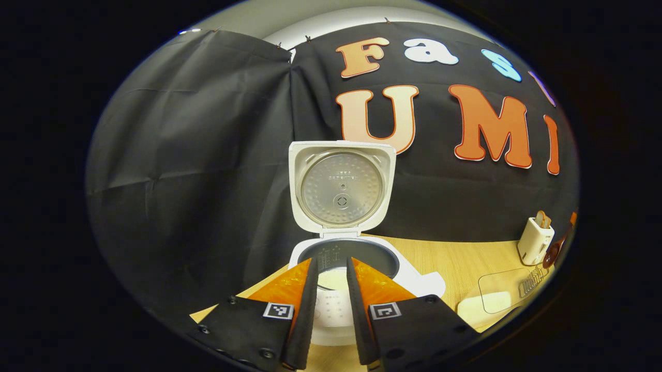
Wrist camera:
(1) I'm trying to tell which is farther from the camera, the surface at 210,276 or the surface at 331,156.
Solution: The surface at 210,276
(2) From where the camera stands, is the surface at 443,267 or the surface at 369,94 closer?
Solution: The surface at 443,267
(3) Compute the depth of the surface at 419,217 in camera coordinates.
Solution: Roughly 54.2 cm
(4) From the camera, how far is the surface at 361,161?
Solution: Roughly 34.9 cm
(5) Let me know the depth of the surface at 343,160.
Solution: Roughly 34.5 cm
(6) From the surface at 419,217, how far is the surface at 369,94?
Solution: Roughly 55.6 cm
